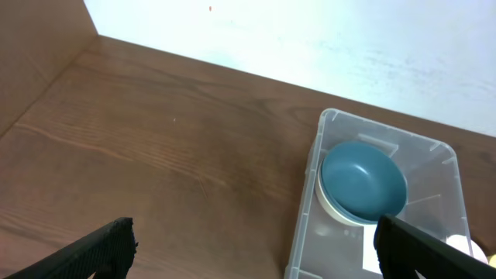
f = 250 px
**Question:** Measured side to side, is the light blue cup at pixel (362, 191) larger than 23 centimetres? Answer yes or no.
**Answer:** no

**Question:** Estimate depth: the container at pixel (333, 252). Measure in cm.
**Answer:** Roughly 49.4 centimetres.

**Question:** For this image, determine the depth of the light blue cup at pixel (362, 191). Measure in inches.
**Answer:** It's 20.9 inches away.

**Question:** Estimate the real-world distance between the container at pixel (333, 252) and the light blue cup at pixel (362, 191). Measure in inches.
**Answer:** About 5.5 inches.

